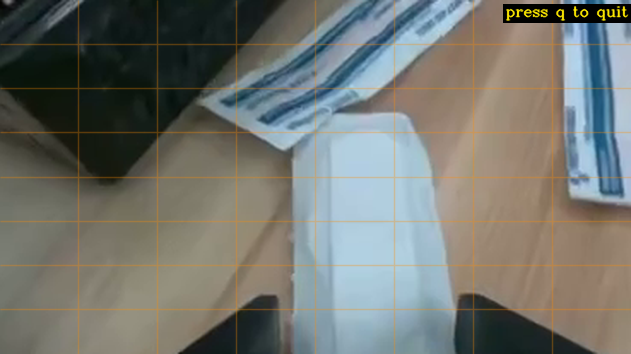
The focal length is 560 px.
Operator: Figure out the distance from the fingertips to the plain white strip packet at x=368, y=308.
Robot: 10 millimetres.
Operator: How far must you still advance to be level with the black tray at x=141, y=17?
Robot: 38 millimetres.
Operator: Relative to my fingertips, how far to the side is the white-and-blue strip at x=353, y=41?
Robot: Left: 1 millimetre.
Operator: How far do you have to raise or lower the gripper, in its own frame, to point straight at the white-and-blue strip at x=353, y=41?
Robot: Up: 51 millimetres.
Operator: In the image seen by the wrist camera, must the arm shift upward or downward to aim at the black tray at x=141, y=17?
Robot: Up.
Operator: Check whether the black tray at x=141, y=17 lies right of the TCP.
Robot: No.
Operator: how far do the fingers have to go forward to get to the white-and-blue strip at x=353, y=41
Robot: 80 millimetres.
